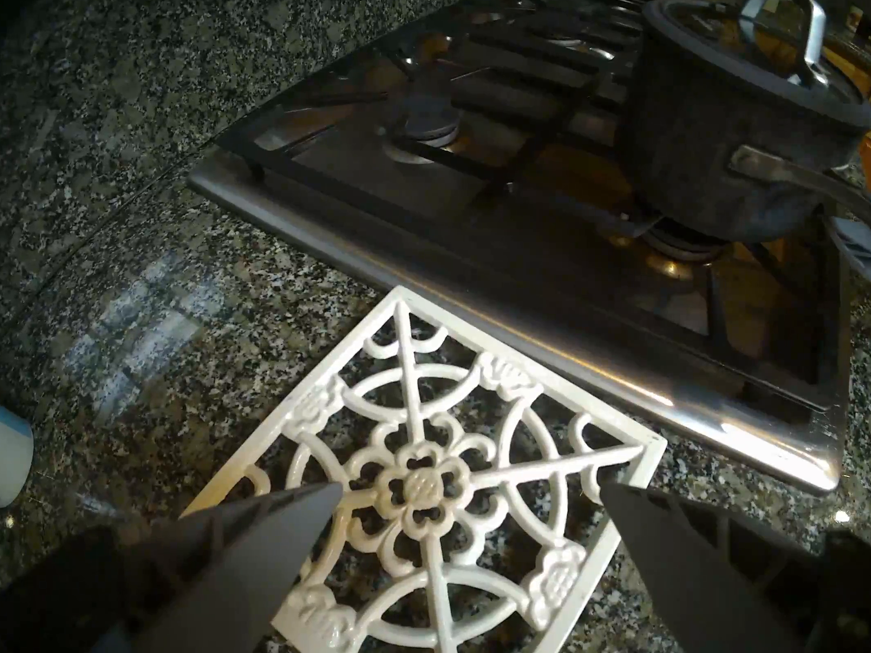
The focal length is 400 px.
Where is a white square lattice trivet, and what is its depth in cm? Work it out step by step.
Location: (422, 490)
Endpoints: (272, 411), (577, 618)
Size in the image = √((577 − 272)² + (618 − 411)²) = 369 px
Physical size ≈ 17.1 cm
Depth = focal length × physical size ÷ size in the image = 400 × 17.1 ÷ 369 = 18.5 cm
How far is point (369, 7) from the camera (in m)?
0.40
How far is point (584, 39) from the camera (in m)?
0.41
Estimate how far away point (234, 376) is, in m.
0.23
